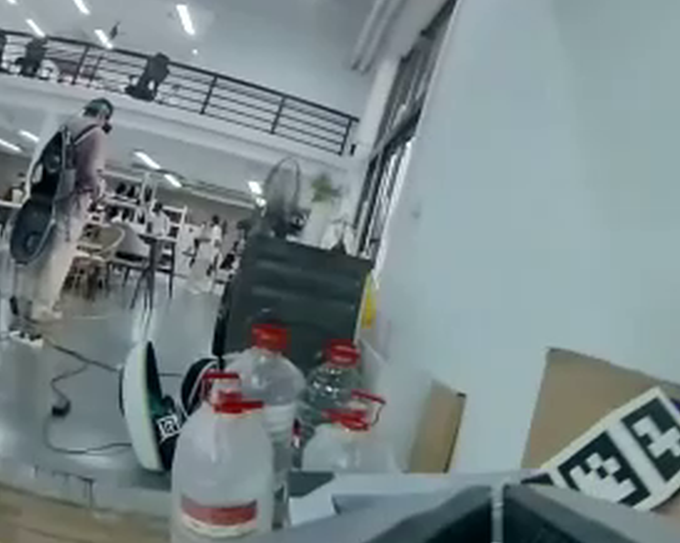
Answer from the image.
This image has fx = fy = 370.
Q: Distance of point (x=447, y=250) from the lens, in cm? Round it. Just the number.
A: 149
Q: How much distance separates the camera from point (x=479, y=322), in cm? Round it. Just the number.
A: 110
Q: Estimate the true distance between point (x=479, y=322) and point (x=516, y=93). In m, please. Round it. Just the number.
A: 0.86
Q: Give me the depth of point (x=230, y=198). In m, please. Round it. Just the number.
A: 7.38
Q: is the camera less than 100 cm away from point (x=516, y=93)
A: Nope.
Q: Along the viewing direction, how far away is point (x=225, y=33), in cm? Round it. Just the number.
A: 637
